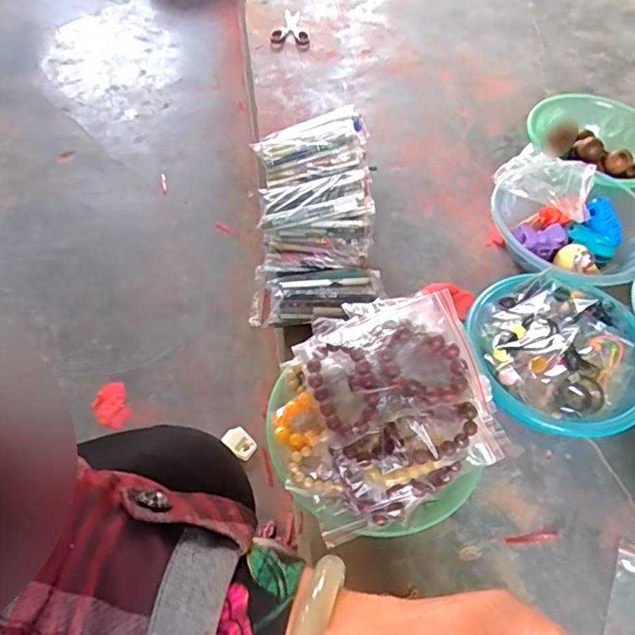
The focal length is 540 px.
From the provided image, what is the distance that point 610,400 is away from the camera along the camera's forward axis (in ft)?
2.03

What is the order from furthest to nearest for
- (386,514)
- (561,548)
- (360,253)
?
(360,253) > (561,548) > (386,514)

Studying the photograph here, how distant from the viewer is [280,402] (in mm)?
606

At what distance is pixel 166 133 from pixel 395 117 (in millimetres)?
563

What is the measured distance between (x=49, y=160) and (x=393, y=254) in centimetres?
83.3

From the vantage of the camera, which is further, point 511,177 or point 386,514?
point 511,177

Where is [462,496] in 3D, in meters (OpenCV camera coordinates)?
(0.148, 0.183, 0.548)

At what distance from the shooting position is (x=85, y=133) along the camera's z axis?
1269mm

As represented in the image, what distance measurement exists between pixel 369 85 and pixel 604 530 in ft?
2.90

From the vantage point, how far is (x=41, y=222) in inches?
43.59

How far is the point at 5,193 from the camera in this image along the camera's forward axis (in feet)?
3.83

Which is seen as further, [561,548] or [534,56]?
[534,56]

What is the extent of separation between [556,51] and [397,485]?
112.0 centimetres

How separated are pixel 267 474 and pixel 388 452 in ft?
1.22

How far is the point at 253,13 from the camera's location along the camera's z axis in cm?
124.7

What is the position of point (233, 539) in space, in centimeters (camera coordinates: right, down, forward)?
(-4.0, 10.6, 25.4)

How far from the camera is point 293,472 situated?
0.55m

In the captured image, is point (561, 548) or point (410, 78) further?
point (410, 78)

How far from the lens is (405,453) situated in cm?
49.4

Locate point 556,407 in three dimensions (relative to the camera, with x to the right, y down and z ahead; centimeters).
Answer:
(27.4, 10.4, 61.4)

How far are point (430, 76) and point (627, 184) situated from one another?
0.46 m

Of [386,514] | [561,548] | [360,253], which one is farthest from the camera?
[360,253]

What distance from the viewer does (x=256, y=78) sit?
1084mm
